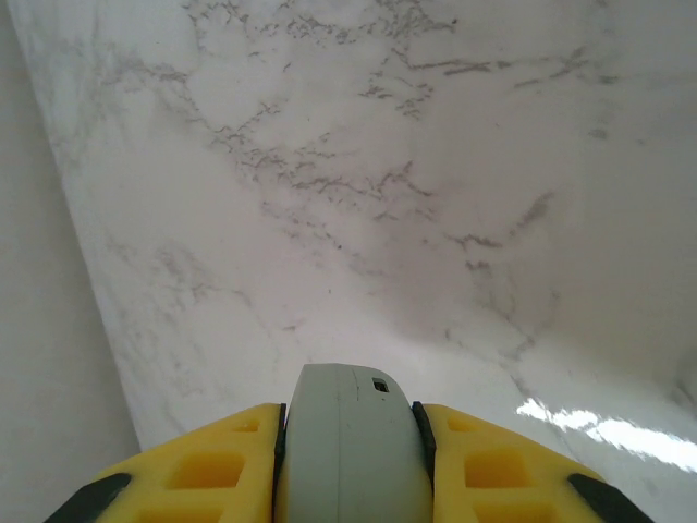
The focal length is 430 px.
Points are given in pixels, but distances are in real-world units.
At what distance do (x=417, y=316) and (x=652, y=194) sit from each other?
2.77 inches

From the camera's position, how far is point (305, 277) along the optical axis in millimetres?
172

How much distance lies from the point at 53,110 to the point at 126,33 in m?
0.26

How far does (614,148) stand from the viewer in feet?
0.27

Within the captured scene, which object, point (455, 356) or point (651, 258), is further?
point (455, 356)

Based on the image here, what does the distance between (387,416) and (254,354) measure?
0.519 feet

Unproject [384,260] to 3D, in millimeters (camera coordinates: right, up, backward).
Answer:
(11, 0, -136)

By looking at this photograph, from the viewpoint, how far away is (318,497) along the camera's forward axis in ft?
0.20

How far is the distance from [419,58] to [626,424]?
0.324ft

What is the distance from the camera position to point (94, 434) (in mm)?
591

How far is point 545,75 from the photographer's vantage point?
8.7 cm

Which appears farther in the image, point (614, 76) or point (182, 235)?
point (182, 235)

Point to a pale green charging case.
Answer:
[351, 441]

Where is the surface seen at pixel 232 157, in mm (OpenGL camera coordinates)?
(-53, 46, -190)

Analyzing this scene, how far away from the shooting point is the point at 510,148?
0.317 ft

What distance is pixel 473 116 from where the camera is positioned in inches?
3.97

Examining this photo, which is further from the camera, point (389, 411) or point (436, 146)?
point (436, 146)

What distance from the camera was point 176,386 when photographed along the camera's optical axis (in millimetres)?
358
